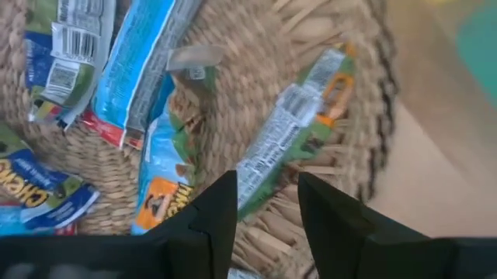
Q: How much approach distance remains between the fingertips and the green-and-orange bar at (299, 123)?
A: Approximately 0.051 meters.
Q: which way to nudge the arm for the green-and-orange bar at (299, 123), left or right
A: It's right for the green-and-orange bar at (299, 123).
